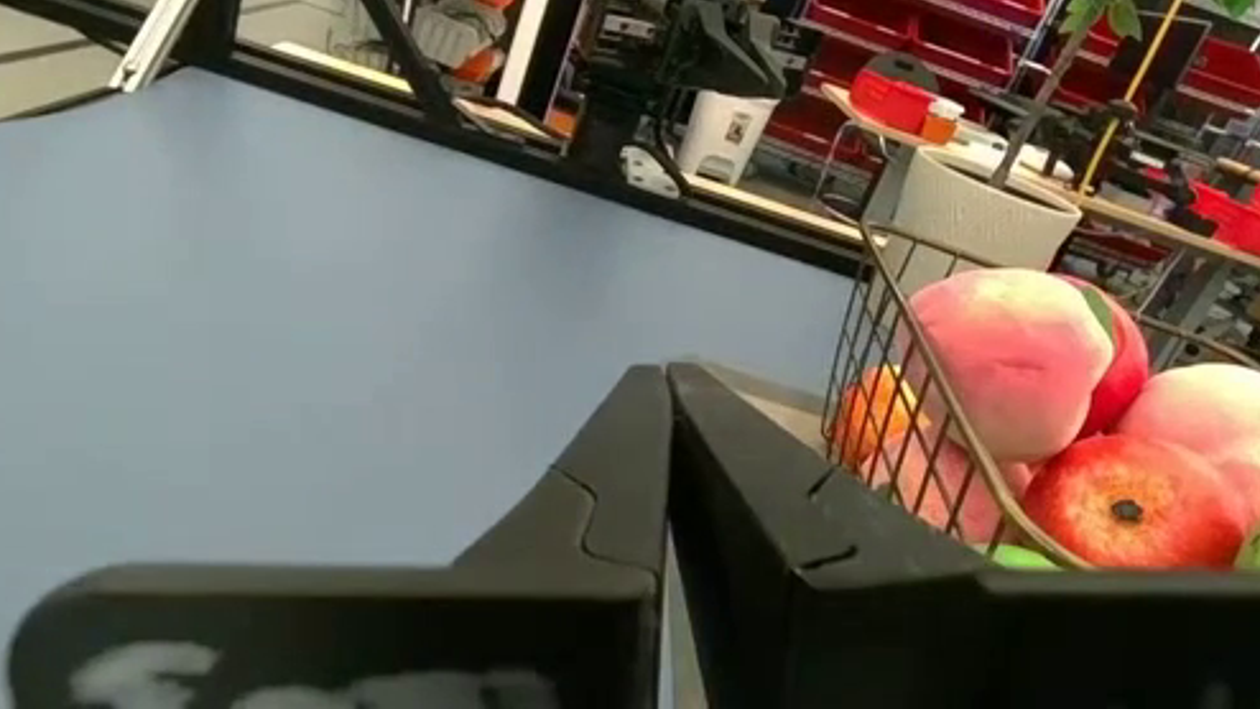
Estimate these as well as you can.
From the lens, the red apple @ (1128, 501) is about 284 mm away.
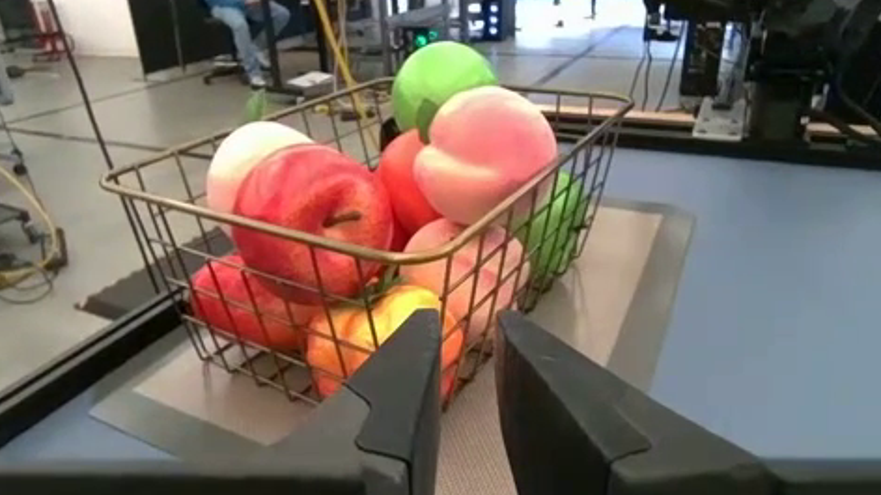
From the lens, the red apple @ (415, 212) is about 364 mm away.
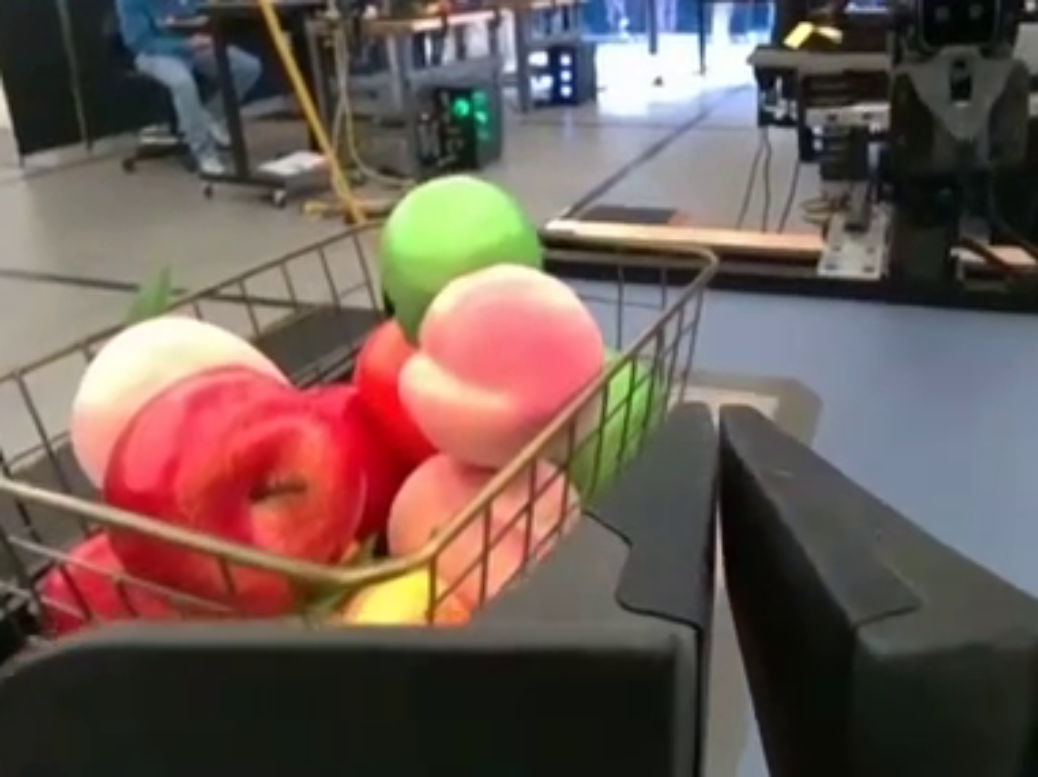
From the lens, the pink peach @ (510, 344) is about 317 mm away.
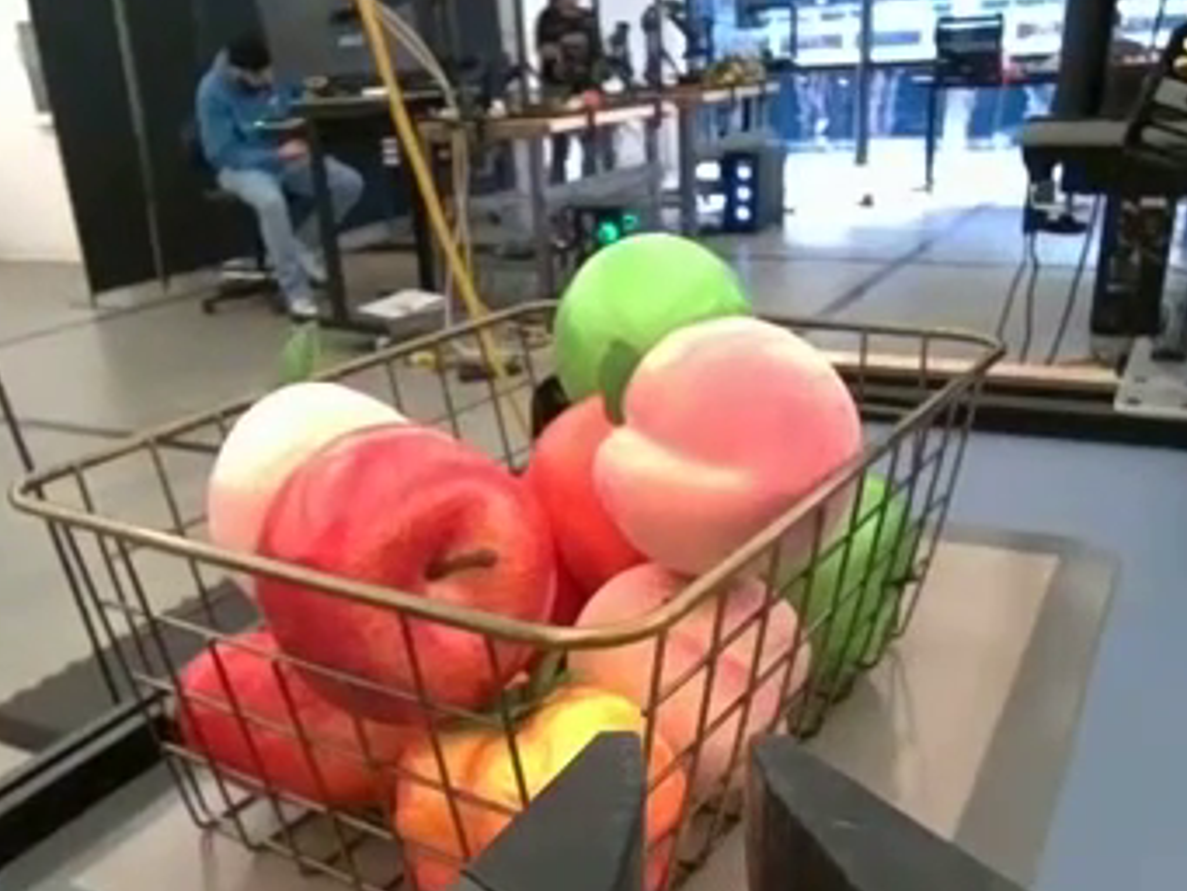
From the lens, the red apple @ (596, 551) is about 366 mm away.
